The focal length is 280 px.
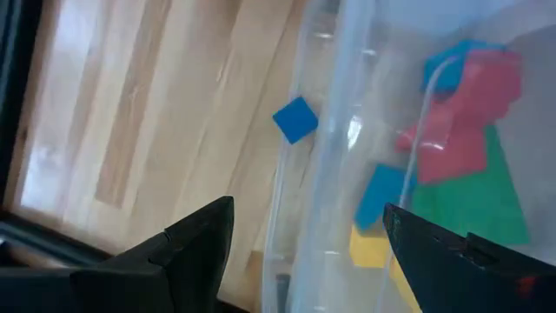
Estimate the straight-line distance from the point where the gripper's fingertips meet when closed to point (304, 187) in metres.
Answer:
0.176

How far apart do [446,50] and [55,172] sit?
42.0 centimetres

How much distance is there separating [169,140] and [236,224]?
0.113 metres

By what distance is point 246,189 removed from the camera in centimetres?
29.2

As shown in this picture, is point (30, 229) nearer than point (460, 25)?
No

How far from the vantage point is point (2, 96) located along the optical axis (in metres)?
0.289

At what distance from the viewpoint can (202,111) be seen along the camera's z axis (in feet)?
0.933

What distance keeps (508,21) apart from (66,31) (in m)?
0.420

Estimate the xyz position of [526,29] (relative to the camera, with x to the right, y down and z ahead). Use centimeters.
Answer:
(21.2, -11.2, 24.0)

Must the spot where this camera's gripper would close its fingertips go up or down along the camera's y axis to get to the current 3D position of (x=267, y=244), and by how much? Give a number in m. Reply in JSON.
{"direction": "down", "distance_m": 0.071}

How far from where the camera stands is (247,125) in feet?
0.925

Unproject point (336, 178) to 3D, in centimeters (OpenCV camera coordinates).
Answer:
(5.6, 1.9, 28.0)

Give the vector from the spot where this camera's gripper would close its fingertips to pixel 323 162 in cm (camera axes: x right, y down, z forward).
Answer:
(3.3, -1.6, 17.0)

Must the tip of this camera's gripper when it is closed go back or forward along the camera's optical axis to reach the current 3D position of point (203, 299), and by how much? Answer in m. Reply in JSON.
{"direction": "back", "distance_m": 0.030}

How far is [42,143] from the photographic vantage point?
0.308 metres

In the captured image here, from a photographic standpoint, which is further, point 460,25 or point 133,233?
point 133,233

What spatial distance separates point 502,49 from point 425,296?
0.825 ft

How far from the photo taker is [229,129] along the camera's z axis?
0.934 ft

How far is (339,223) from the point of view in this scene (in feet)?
0.934

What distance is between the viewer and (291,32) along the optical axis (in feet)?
0.869

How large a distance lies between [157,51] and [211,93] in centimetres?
6.8

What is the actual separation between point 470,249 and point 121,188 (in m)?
0.326

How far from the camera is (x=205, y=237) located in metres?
0.079

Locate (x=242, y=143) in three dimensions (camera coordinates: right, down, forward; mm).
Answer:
(-38, -16, 285)
